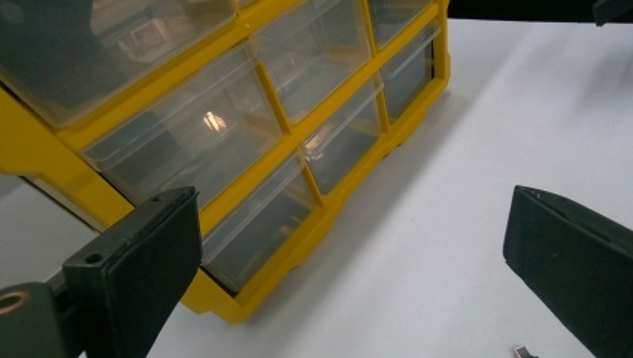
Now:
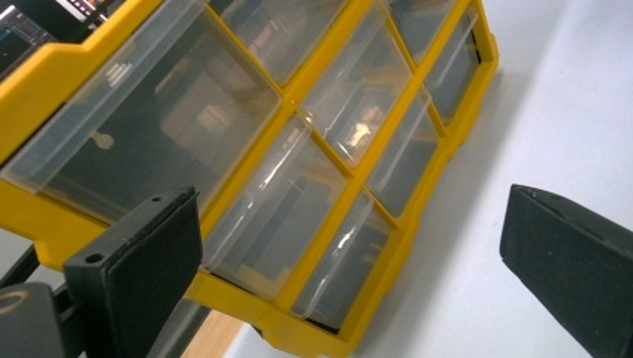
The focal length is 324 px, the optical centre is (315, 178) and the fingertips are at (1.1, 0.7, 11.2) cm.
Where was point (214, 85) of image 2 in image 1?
out of view
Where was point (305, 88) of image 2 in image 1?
[264, 18]
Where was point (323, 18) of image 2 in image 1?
out of view
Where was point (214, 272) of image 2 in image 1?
[102, 172]
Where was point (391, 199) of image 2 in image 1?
[322, 177]
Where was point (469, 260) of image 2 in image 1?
[382, 249]
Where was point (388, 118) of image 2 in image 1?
[339, 89]
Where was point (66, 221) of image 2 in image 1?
out of view
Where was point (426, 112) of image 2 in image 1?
[374, 99]
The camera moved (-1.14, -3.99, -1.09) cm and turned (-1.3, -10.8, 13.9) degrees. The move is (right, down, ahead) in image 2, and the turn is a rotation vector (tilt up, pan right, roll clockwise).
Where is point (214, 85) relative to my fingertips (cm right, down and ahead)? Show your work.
Same point in image 1: out of view, so can't triangulate
Depth by eye ≈ 17.8 cm
Right of the camera = (x − centre x) × depth / focal length = (214 − 315) × 17.8 / 324 = -5.5 cm
Down from the camera = (y − centre y) × depth / focal length = (85 − 178) × 17.8 / 324 = -5.1 cm
From the fingertips = (right, down, depth) − fingertips = (-5.5, -5.1, 17.8) − (1.1, 0.7, 11.2) = (-6.6, -5.8, 6.6) cm
Between the fingers? no
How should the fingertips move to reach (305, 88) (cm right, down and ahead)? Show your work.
Same point in image 1: (264, 18)
Lens distortion: small
With the camera's turn undone = (264, 18) rotated by (1.3, 10.8, -13.9) degrees = (287, 22)
Shift in y = 22 − 88 = -66 px
Pixels from centre = 22 − 178 = -156 px
Depth = (focal length × move down − pixels from centre × move ahead) / shift = (324 × (-3.99) − (-156) × (-1.09)) / (-66) = (-1292.76 − 170.04) / (-66) = -1462.8 / (-66) = 22.2 cm
Right of the camera = (x − centre x) × depth / focal length = (305 − 315) × 22.2 / 324 = -0.7 cm
Down from the camera = (y − centre y) × depth / focal length = (88 − 178) × 22.2 / 324 = -6.2 cm
From the fingertips = (right, down, depth) − fingertips = (-0.7, -6.2, 22.2) − (1.1, 0.7, 11.2) = (-1.8, -6.9, 11.0) cm
Between the fingers? no
